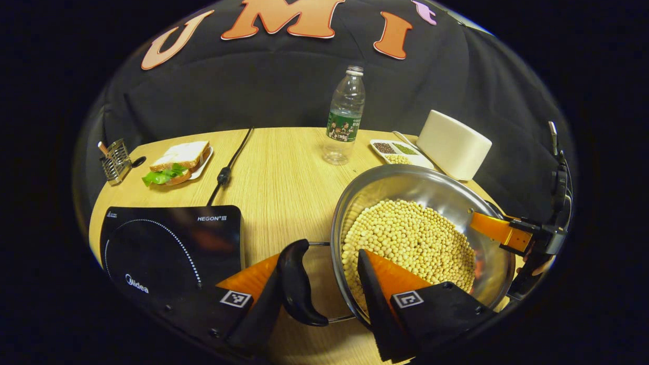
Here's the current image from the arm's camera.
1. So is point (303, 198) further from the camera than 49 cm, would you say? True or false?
False
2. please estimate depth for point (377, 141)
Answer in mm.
Roughly 439 mm.
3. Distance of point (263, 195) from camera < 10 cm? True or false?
False
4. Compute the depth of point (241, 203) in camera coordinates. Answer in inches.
Looks like 9.3 in.
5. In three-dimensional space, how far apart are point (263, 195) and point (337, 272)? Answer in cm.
My estimate is 19.2 cm.
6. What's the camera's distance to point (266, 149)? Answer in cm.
38.5 cm, roughly.
